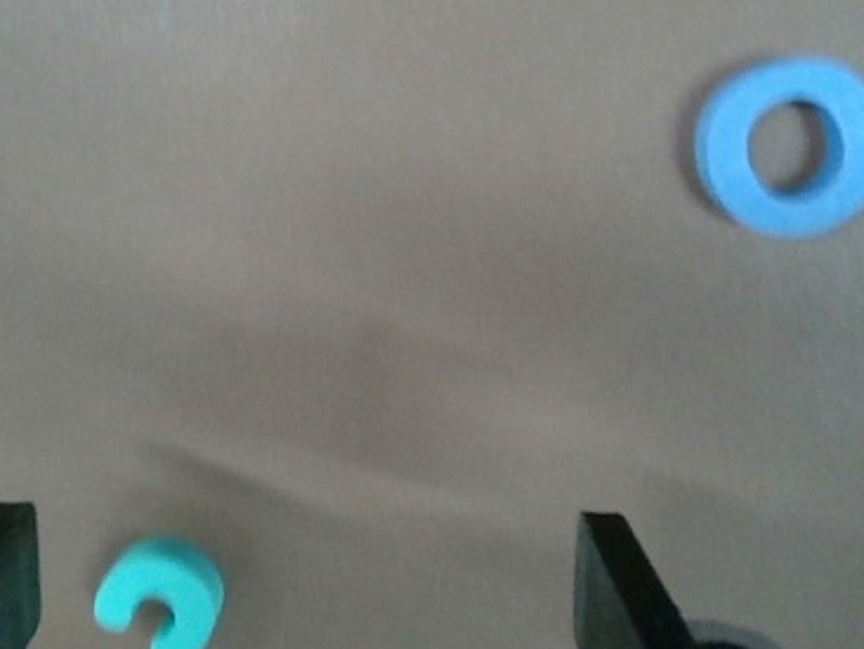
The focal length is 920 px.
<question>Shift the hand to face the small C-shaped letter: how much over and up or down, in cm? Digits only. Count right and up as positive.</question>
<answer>(-3.1, -1.8)</answer>
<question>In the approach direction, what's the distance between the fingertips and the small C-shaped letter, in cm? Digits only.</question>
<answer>2.0</answer>
